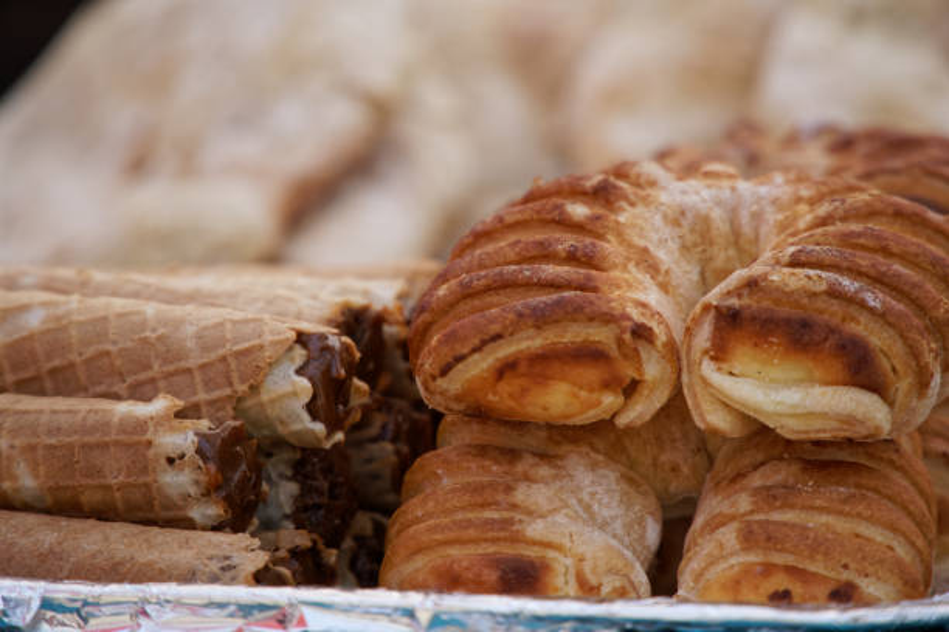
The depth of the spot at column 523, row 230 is 34.1 cm.
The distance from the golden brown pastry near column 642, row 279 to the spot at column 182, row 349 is 9.9 cm.
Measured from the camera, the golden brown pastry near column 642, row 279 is 32.7 cm away.
